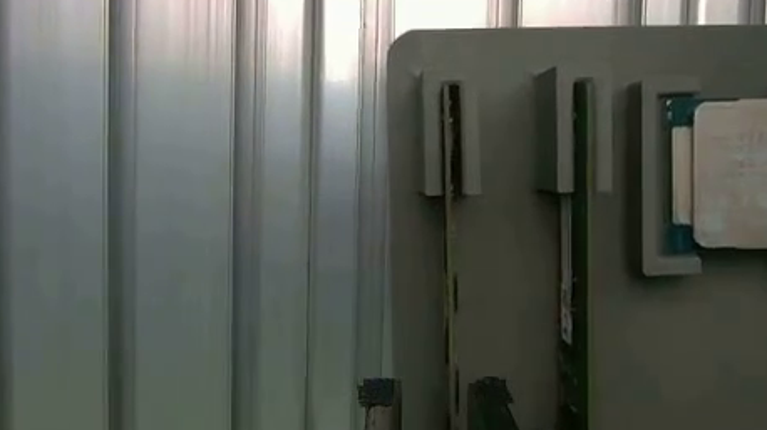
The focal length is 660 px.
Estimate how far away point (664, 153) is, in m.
0.190
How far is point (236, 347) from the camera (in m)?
0.208
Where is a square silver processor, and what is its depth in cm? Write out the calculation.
Pixel: (762, 151)
Edge pixels: (762, 99), (762, 248)
Size in pixels = 248 - 99 = 149 px
Actual size: about 4.3 cm
Distance from the camera = focal length * actual size / size in pixels = 660 * 4.3 / 149 = 19.0 cm
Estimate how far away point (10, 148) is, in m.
0.203
